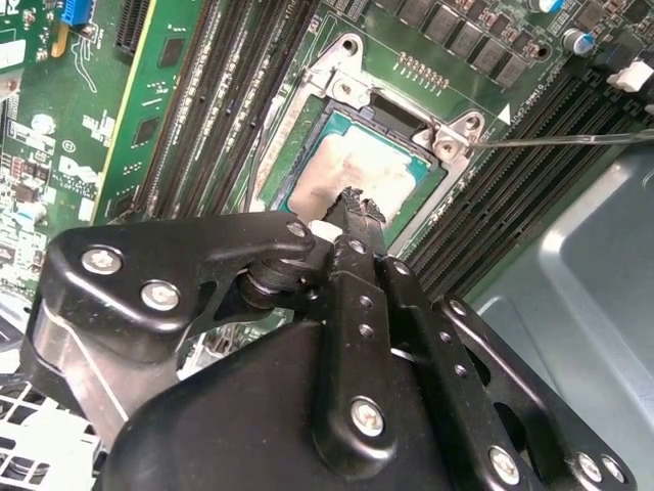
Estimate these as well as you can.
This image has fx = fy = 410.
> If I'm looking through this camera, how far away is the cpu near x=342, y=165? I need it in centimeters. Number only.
16
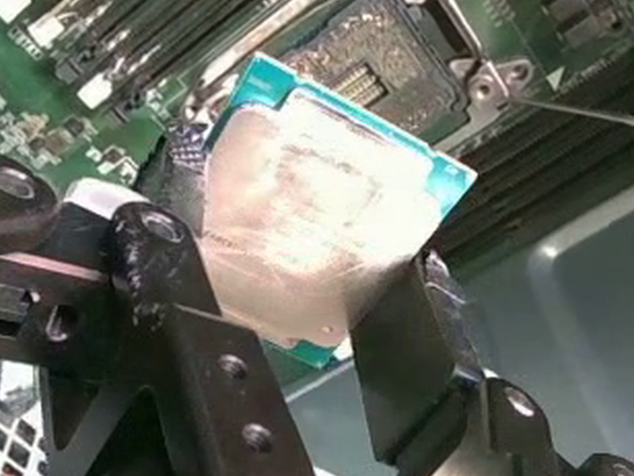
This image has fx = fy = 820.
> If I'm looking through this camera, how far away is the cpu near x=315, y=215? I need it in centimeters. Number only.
14
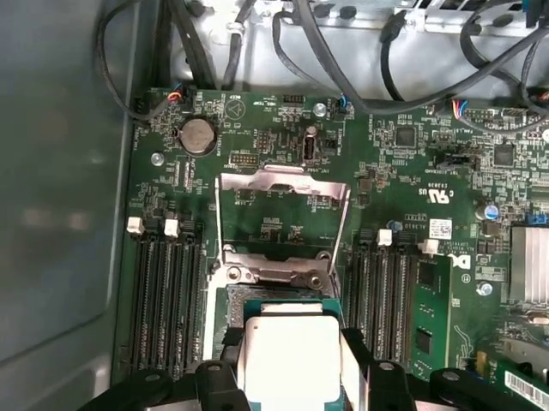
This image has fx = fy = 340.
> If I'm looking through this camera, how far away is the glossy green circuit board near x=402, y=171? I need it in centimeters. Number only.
20
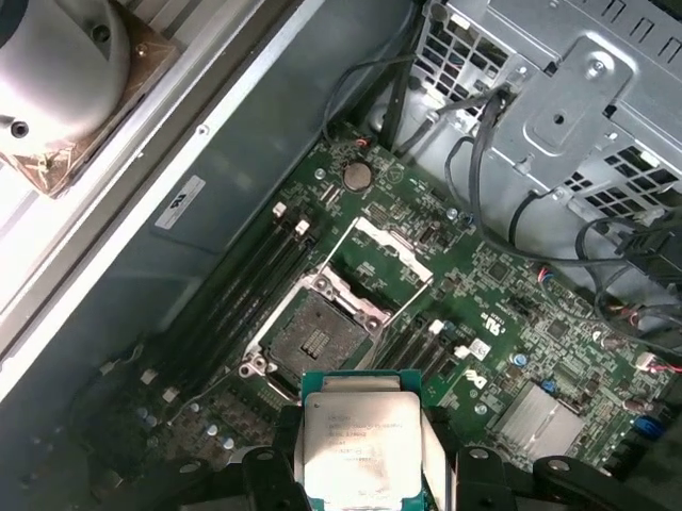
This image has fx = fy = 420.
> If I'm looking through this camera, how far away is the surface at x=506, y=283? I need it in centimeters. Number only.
30
